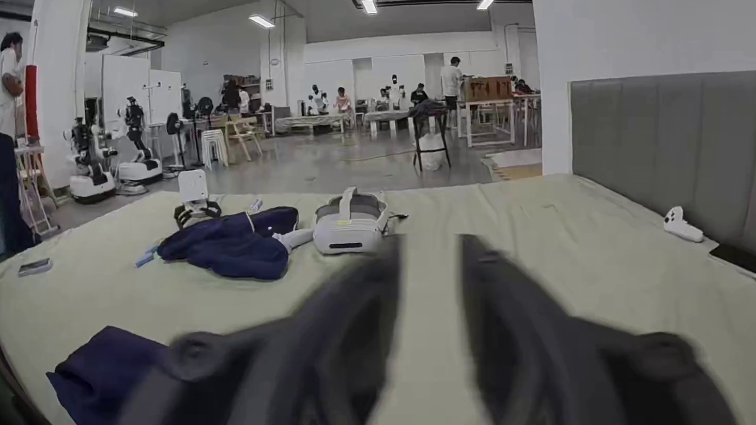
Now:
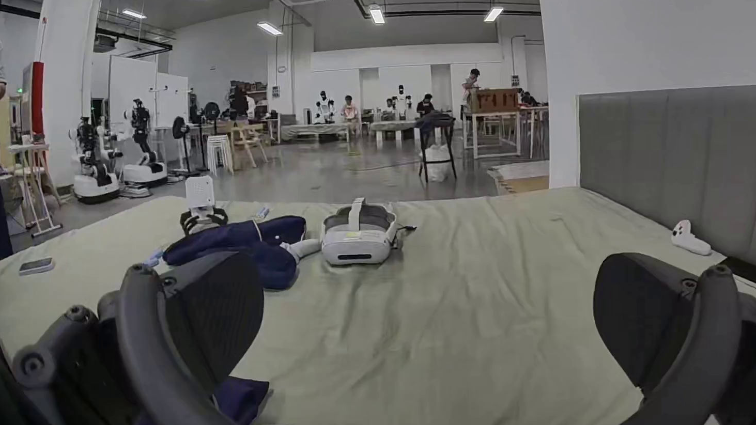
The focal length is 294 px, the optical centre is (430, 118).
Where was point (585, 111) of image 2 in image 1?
[577, 98]
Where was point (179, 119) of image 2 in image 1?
[172, 115]
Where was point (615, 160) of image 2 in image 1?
[607, 146]
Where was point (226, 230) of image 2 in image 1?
[219, 222]
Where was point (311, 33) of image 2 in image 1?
[303, 25]
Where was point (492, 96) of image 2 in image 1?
[485, 84]
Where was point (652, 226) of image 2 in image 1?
[645, 213]
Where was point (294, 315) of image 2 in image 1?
[286, 305]
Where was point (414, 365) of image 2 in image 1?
[404, 353]
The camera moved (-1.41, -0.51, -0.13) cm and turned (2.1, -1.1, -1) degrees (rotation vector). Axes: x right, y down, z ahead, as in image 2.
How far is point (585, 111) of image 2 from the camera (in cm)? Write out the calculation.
Match in image 1: (577, 98)
Lens distortion: too large to triangulate
Depth by eye ≈ 107.0 cm
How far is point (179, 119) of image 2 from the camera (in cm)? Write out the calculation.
Match in image 1: (172, 115)
Lens distortion: too large to triangulate
Depth by eye ≈ 334.5 cm
